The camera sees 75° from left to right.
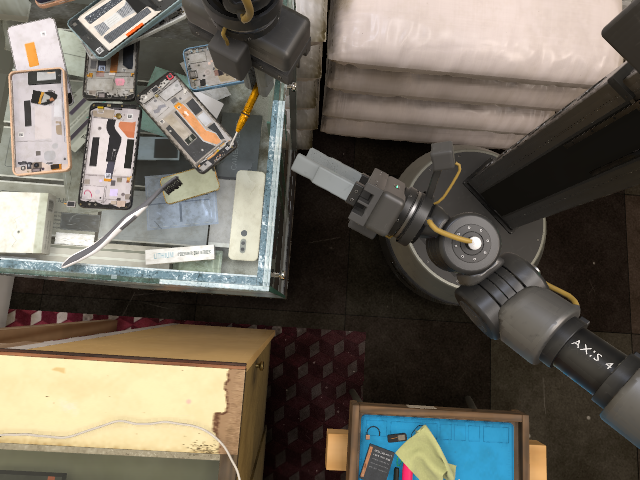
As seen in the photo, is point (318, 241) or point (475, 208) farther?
point (318, 241)

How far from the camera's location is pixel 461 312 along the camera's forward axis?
61.46 inches

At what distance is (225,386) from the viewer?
25.26 inches

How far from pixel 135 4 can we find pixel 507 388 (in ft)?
5.257

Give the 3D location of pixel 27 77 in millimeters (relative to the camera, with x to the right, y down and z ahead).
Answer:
(-438, -243, 621)

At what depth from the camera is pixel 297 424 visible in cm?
146.9

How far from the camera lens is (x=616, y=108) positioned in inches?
30.15

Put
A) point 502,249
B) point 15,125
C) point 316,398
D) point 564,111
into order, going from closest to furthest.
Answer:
1. point 15,125
2. point 564,111
3. point 502,249
4. point 316,398

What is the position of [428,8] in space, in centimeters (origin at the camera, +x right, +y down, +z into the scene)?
(27.2, -58.1, 104.0)

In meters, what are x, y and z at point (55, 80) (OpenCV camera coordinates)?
(-0.396, -0.239, 0.620)

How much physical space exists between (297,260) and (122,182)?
0.987 meters

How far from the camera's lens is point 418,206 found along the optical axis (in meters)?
0.473

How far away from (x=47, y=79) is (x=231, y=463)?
0.639 metres

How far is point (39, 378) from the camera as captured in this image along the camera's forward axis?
0.630 metres

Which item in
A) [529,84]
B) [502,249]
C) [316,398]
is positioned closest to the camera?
[529,84]

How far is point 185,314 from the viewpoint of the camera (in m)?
1.508

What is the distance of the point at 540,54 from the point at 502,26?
0.406ft

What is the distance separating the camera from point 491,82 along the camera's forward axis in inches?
47.58

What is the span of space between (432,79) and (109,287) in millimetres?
1303

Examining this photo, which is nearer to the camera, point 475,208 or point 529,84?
point 529,84

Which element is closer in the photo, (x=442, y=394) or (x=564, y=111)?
(x=564, y=111)

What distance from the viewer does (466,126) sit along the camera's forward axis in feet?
4.614

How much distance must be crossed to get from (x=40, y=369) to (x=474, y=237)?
653 millimetres
